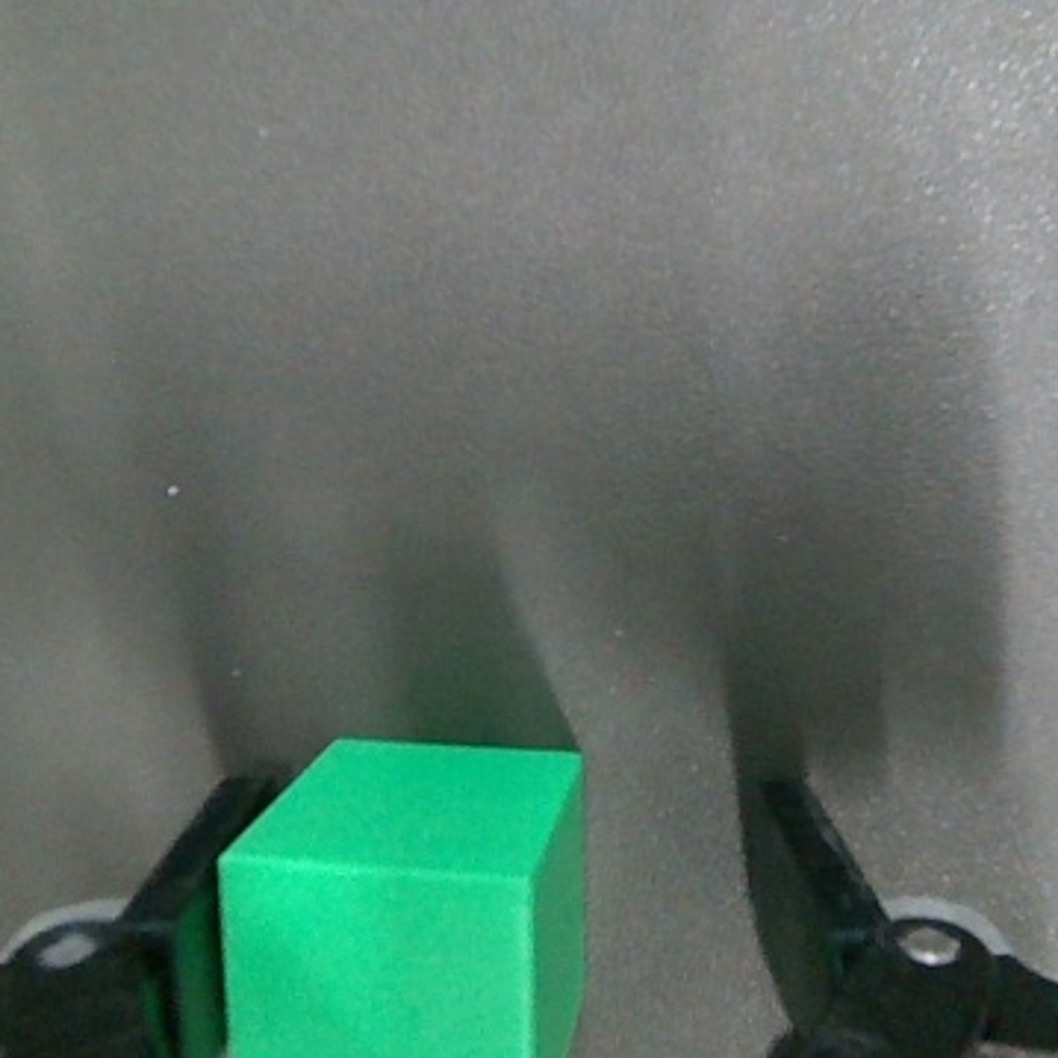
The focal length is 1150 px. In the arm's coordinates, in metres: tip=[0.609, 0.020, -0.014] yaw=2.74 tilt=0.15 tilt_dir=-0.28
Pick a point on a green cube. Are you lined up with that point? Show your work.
Green cube: pixel (402, 950)
Where the gripper would land: (521, 874)
Gap right in the image ≈ -0.004 m
Gap up in the image ≈ 0.012 m (measured parallel to the ground, though from here the point appears below the landing spot)
Image right, in the arm's axes = (cos(yaw), sin(yaw)) = (cos(2.74), sin(2.74)) = (-0.920, 0.391)
Image up, in the arm's axes = (-sin(yaw), cos(yaw)) = (-0.391, -0.920)
Move = gap right * image right + gap up * image up = -0.004 * (-0.920, 0.391) + 0.012 * (-0.391, -0.920) = (-0.001, -0.013) m
Target = tip + move = (0.609, 0.020) + (-0.001, -0.013) = (0.608, 0.007) m
Length of the move = sqrt((-0.001)^2 + (-0.013)^2) = 0.013 m
Lined up (within 0.02 m)? 0.013 < 0.02, so yes
